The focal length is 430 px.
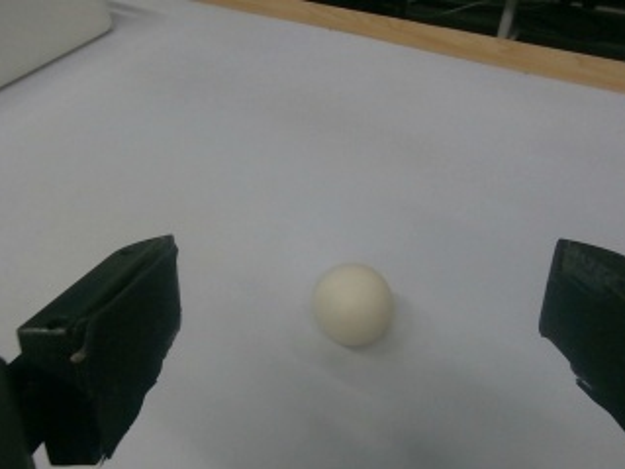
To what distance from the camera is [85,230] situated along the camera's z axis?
0.935ft

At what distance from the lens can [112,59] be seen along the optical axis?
1.437 ft

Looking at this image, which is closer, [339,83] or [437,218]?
[437,218]

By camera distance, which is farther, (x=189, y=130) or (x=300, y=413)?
(x=189, y=130)

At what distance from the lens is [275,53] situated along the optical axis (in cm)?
42.9

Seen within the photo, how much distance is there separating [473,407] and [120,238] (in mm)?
231

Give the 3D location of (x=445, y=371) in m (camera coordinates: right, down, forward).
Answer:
(0.067, 0.069, 0.212)

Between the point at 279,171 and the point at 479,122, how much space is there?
0.165 m

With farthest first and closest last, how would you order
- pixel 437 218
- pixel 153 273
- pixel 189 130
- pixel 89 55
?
pixel 89 55
pixel 189 130
pixel 437 218
pixel 153 273

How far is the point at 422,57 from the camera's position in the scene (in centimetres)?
41.0

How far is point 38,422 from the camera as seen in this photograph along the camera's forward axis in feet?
0.208

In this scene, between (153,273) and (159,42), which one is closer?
(153,273)

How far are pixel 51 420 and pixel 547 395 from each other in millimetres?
210

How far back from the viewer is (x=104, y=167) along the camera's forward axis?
327 millimetres

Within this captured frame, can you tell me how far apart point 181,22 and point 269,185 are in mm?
301

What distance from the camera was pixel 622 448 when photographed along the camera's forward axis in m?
0.185

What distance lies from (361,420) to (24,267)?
8.85 inches

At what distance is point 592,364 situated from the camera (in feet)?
0.249

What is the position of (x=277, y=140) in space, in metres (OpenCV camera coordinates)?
(-0.028, -0.074, 0.337)

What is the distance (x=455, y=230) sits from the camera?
26.8 cm

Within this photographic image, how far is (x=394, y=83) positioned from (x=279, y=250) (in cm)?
20.9

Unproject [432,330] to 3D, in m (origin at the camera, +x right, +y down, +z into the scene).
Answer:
(0.064, 0.051, 0.226)

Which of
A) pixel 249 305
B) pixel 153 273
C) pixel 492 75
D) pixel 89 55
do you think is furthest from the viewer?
pixel 89 55
